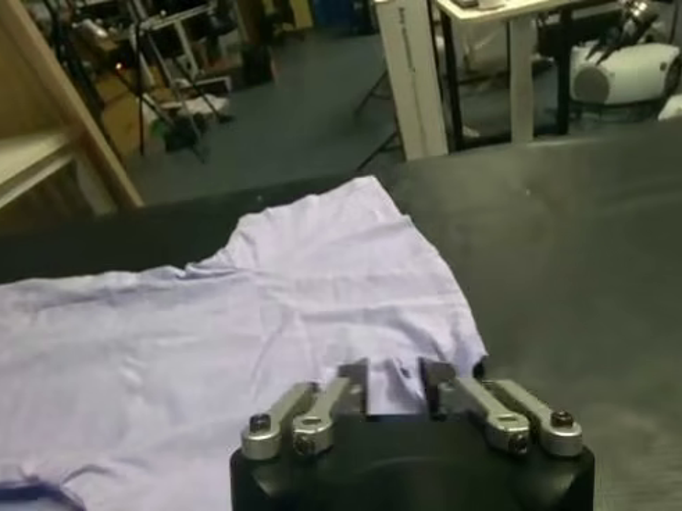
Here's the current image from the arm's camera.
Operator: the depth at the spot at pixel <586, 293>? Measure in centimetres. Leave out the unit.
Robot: 28.7
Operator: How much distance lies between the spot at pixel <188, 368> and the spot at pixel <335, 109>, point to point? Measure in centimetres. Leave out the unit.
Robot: 346.2
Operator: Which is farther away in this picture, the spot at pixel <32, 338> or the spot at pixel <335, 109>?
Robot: spot at pixel <335, 109>
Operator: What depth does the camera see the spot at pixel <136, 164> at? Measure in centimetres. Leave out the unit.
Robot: 357.6
